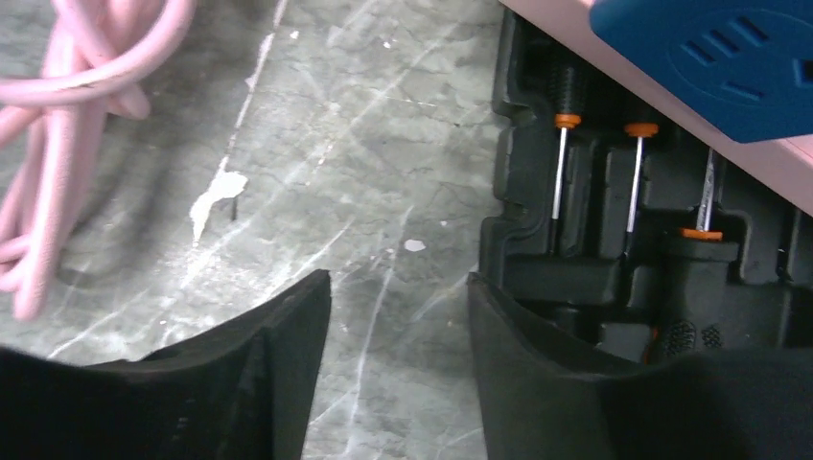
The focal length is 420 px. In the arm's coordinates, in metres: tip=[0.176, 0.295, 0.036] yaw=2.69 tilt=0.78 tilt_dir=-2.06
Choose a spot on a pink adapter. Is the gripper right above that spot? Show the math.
Pink adapter: at (778, 160)
Going straight down, the gripper lands at: (398, 265)
Offset right in the picture ≈ 0.118 m
Offset up in the picture ≈ 0.042 m
Picture right, in the arm's axes = (cos(yaw), sin(yaw)) = (cos(2.69), sin(2.69)) = (-0.900, 0.436)
Picture up, in the arm's axes = (-sin(yaw), cos(yaw)) = (-0.436, -0.900)
Move = offset right × picture right + offset up × picture up = 0.118 × (-0.900, 0.436) + 0.042 × (-0.436, -0.900) = (-0.125, 0.014) m
Goal = tip + move = (0.176, 0.295) + (-0.125, 0.014) = (0.051, 0.309) m
Length of the move = √((-0.125)² + 0.014²) = 0.126 m
Lined up (within 0.02 m)? 0.126 ≥ 0.02, so no
